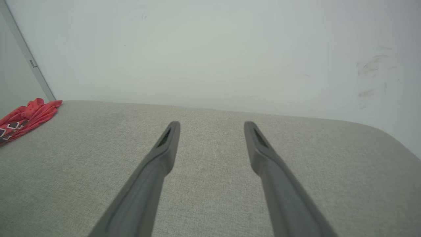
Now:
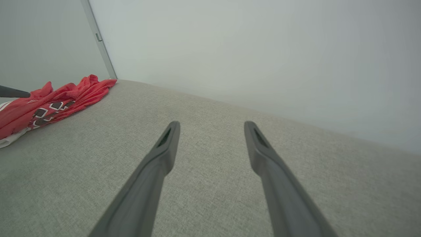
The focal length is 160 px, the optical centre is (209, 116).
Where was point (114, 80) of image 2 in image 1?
[60, 101]
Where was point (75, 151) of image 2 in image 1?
[42, 153]
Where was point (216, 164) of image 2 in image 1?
[154, 138]
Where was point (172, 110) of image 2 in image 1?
[119, 115]
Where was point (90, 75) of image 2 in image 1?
[37, 99]
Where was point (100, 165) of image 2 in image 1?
[68, 156]
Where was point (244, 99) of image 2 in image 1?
[180, 102]
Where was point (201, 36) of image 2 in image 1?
[136, 56]
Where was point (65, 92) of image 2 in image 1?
[19, 114]
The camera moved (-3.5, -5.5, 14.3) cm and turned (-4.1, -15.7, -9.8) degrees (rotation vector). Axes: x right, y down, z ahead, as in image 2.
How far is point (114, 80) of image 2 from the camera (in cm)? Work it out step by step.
Match in image 1: (60, 101)
Lens distortion: too large to triangulate
Depth ≈ 49.7 cm
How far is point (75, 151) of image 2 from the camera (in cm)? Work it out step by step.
Match in image 1: (42, 153)
Lens distortion: too large to triangulate
Depth ≈ 24.2 cm
